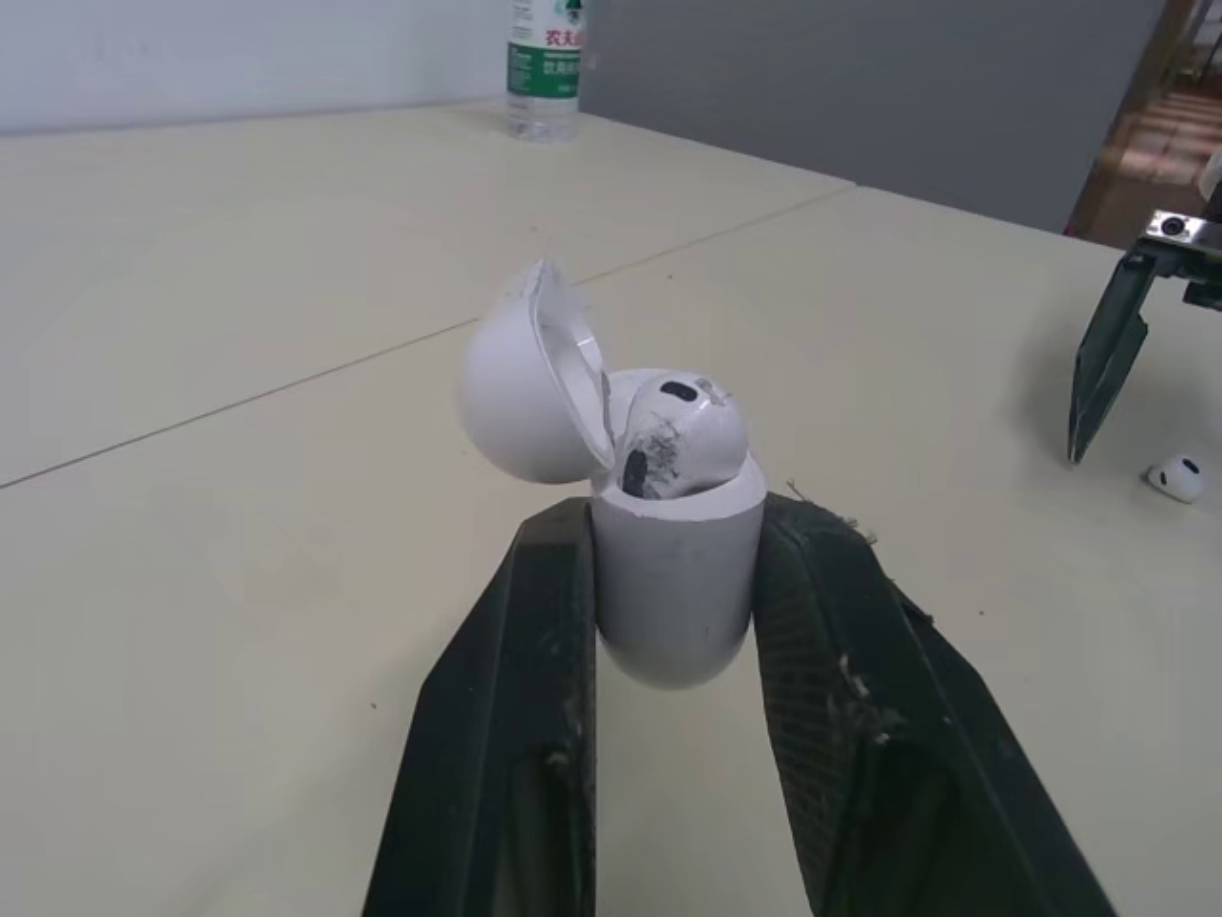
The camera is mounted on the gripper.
Is the 30 millimeters opening of the gripper wide enough for the earbud? (yes/no)
Answer:
yes
What should the robot do to move the earbud @ x=680, y=447 to where the lid @ x=531, y=392 is? Give the distances along the camera's left/right, up/down and forward/back. Use mm. Roughly is fine. Positive means right and up and forward.
Answer:
-16, +6, -4
